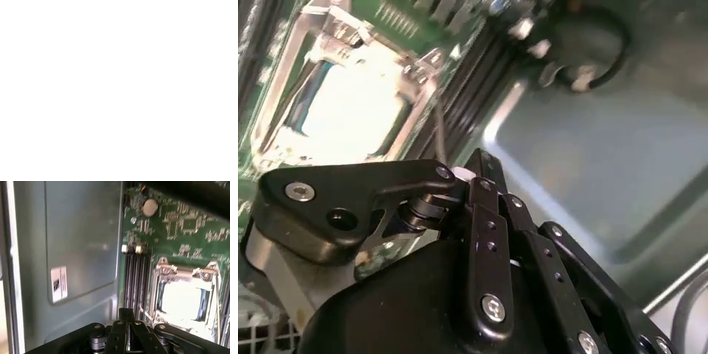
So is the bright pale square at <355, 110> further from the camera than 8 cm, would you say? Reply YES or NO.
YES.
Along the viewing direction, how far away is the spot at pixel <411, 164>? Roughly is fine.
10 cm.
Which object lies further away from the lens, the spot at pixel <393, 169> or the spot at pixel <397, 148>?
The spot at pixel <397, 148>.
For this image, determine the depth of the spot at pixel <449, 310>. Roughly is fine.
6 cm.
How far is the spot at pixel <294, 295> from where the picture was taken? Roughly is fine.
6 cm.
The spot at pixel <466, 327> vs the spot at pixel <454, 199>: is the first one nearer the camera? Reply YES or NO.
YES.
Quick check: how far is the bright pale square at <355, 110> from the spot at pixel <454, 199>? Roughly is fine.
8 cm.
